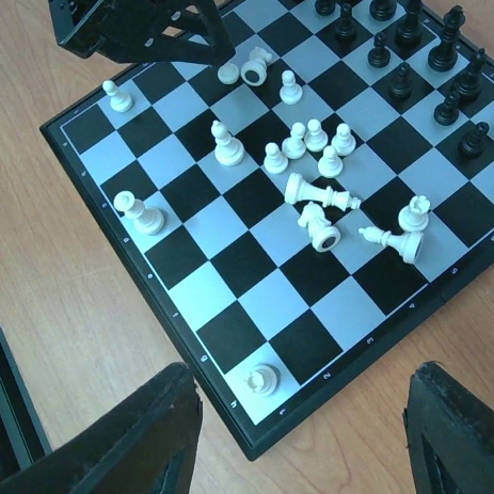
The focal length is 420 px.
How far is the white pawn at 120,99 from the end effector fingertips?

Approx. 27.6 centimetres

The board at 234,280: nearer than 8.1 centimetres to the end effector's fingertips? True or false?

False

